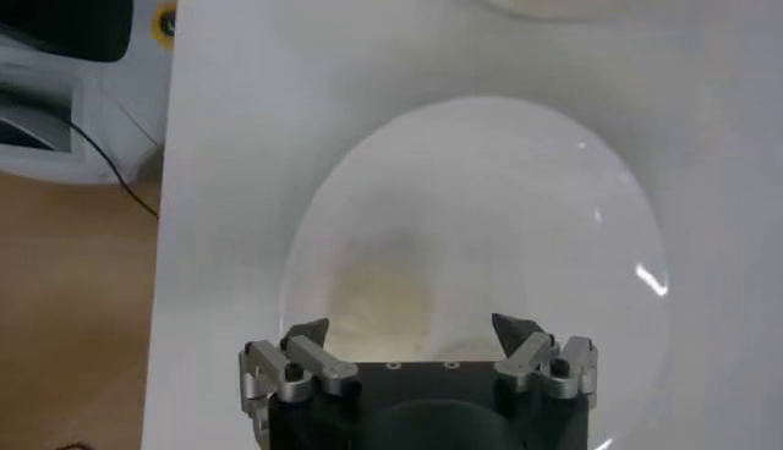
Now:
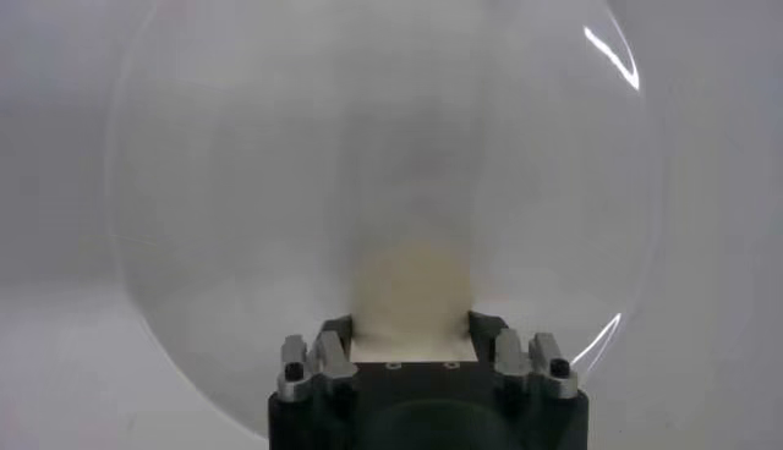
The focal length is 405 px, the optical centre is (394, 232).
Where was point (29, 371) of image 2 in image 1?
[203, 407]
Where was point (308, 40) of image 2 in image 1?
[422, 195]
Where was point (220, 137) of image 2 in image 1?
[355, 259]
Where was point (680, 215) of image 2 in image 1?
[681, 338]
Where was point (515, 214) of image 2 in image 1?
[553, 328]
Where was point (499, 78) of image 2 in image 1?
[552, 228]
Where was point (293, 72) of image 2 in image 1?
[408, 216]
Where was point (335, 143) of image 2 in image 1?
[430, 267]
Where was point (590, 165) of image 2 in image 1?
[613, 298]
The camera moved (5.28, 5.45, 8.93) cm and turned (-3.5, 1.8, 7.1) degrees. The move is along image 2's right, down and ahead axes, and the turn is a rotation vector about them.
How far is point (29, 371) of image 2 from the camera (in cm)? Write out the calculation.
Match in image 1: (203, 407)
Lens distortion: small
With the camera's turn undone = (203, 407) rotated by (3.5, -1.8, -7.1) degrees = (214, 403)
Parallax in x = 214 - 29 = 185 px
Pixels from centre = 214 - 394 = -180 px
Depth = (focal length · move right - pixels from centre · move ahead) / parallax = (405 · 5.28 - (-180) · 8.93) / 185 = (2138.4 - (-1607.4)) / 185 = 3745.8 / 185 = 20.2 cm
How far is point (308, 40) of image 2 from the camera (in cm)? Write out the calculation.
Match in image 1: (422, 195)
Lens distortion: small
With the camera's turn undone = (422, 195) rotated by (3.5, -1.8, -7.1) degrees = (403, 168)
Parallax in y = 168 - 40 = 128 px
Pixels from centre = 168 - 232 = -64 px
Depth = (focal length · move down - pixels from centre · move ahead) / parallax = (405 · 5.45 - (-64) · 8.93) / 128 = (2207.25 - (-571.52)) / 128 = 2778.77 / 128 = 21.7 cm
